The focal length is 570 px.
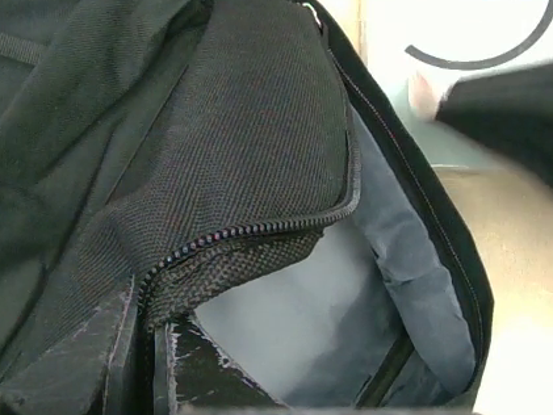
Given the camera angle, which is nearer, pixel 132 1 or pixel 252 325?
pixel 132 1

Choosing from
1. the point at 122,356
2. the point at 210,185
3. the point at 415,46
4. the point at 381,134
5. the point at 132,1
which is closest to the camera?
the point at 122,356

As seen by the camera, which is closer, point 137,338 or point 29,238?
point 137,338

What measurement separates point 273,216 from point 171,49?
157mm

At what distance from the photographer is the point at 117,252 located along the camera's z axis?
0.136 m

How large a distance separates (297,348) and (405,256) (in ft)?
0.306

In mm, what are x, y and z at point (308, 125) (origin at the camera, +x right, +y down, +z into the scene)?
(9, -24, 168)

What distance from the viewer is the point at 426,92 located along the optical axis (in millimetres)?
350

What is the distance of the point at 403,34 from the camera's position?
13.76 inches

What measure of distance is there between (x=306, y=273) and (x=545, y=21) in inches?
7.96

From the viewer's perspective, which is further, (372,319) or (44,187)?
(372,319)

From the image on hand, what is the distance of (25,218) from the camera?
272 millimetres

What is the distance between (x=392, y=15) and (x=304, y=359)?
0.215 metres

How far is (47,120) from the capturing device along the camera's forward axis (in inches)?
10.19

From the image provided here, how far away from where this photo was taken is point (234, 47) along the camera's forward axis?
189 mm

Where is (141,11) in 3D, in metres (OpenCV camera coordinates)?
(-0.064, -0.093, 0.258)

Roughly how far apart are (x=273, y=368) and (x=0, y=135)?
0.213 m

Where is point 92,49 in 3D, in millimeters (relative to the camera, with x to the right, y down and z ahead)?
(-86, -74, 254)

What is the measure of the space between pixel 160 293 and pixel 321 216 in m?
0.048

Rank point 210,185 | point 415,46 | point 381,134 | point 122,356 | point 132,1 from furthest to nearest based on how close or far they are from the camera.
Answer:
point 415,46
point 381,134
point 132,1
point 210,185
point 122,356

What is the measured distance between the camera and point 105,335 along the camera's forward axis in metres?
0.095

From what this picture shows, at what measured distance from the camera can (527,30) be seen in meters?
0.353

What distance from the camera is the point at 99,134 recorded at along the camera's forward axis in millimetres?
270
